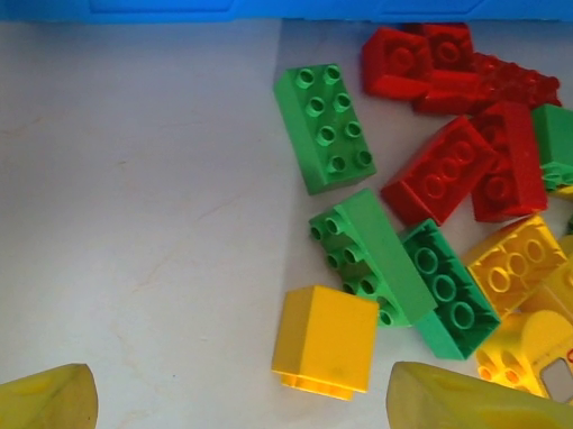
With respect to the picture, does the green lego at <321, 124> head down or up to reach the small yellow plastic lego brick at <327, 328>? -> down
Hey, can you tell me if the small yellow plastic lego brick at <327, 328> is wider than 20 mm? -> Yes
Is the green lego at <321, 124> narrow enough to fit between the fingers when they open to 50 mm? -> Yes
